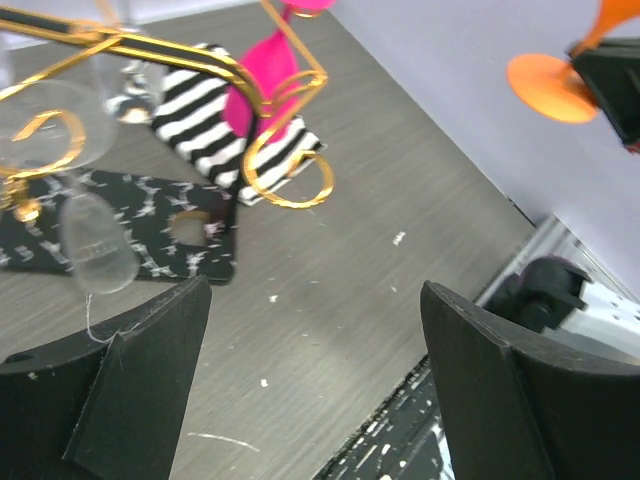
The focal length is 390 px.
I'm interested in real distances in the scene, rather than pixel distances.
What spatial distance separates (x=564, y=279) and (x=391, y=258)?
23.3cm

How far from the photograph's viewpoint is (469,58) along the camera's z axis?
0.749 metres

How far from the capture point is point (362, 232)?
0.613 metres

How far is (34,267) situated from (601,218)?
89.7cm

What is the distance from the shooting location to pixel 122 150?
538 millimetres

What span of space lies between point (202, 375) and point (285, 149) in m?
0.355

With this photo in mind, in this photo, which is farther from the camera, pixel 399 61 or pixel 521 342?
pixel 399 61

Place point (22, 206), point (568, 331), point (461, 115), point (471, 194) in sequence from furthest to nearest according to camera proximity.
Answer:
point (461, 115) > point (471, 194) > point (568, 331) > point (22, 206)

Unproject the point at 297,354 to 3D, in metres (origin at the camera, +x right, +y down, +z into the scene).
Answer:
(-0.029, 0.141, 0.493)

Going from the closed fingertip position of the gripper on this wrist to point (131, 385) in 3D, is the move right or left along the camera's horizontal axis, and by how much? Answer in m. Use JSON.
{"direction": "left", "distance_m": 0.040}

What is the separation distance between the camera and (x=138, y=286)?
46.6 centimetres

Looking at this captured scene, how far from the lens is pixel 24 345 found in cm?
40.2

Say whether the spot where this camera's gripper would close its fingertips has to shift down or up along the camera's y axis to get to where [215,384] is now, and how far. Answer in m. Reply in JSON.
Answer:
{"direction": "down", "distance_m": 0.146}

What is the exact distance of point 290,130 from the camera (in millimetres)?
640

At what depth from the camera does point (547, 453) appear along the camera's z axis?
0.229 feet

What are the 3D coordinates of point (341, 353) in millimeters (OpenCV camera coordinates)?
(28, 146, 513)

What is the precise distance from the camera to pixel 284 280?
533 mm

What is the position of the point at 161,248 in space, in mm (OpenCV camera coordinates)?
(-193, 8, 476)

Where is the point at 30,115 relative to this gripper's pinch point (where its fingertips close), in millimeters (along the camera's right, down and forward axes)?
(-153, -85, 58)

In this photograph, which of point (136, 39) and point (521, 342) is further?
point (136, 39)

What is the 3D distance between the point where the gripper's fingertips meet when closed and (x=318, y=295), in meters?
0.394

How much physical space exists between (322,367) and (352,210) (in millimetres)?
251

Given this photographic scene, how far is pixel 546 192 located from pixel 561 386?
83.0cm

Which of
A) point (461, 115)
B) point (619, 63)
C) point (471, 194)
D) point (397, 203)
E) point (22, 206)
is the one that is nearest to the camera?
point (619, 63)

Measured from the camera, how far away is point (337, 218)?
609 millimetres

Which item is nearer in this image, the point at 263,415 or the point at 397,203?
the point at 263,415

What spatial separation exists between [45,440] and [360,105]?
75.5cm
